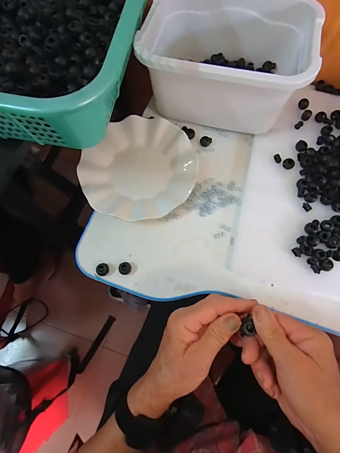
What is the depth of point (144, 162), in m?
0.378
